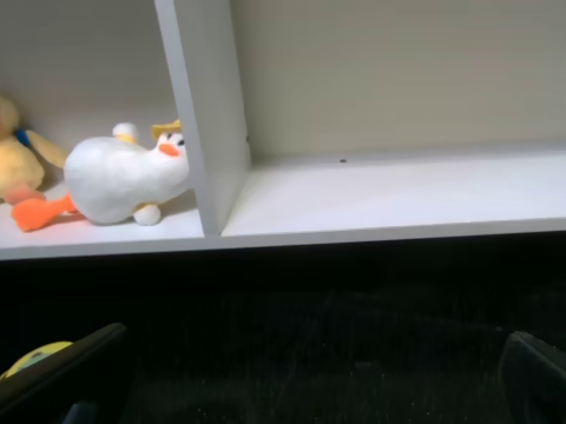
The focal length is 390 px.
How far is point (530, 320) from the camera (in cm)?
32.6
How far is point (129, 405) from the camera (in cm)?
28.5
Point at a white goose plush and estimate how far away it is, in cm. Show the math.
Position in the image: (124, 178)
Edge pixels: (97, 138), (101, 223)
Apparent size = sqrt((101 - 97)^2 + (223 - 138)^2) = 85 px
True size: about 7.3 cm
Depth = focal length * true size / apparent size = 390 * 7.3 / 85 = 33.5 cm
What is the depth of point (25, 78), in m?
0.422
